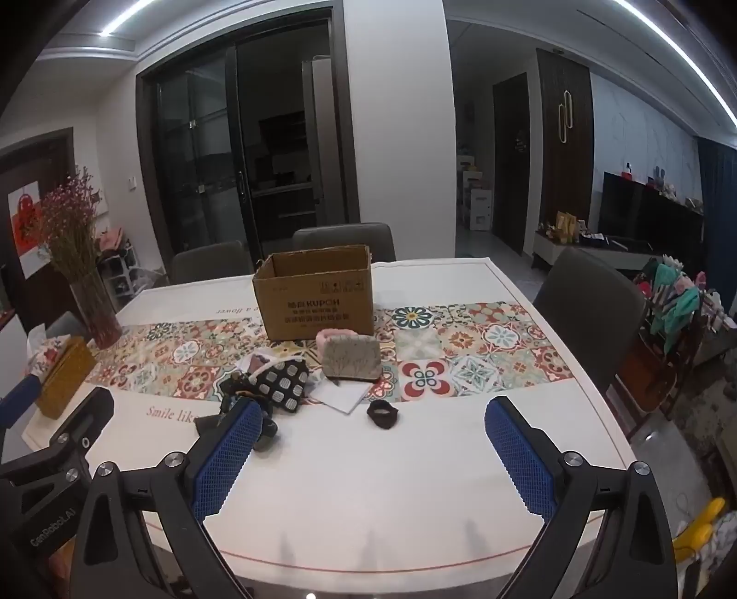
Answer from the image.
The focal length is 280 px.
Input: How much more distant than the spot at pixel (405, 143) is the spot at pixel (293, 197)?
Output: approximately 1.96 meters
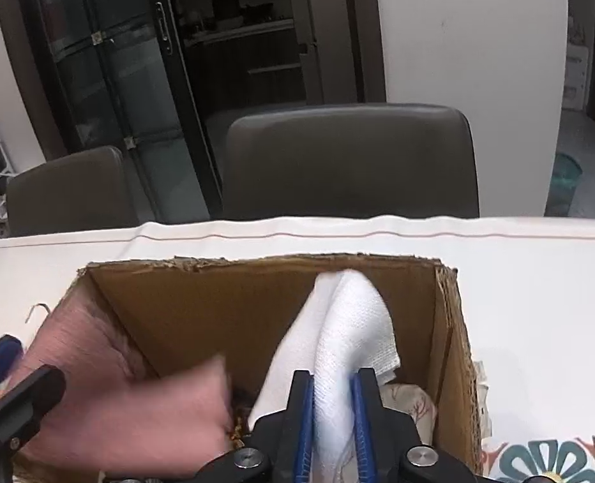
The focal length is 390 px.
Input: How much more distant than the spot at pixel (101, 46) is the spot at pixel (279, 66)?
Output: approximately 1.70 meters
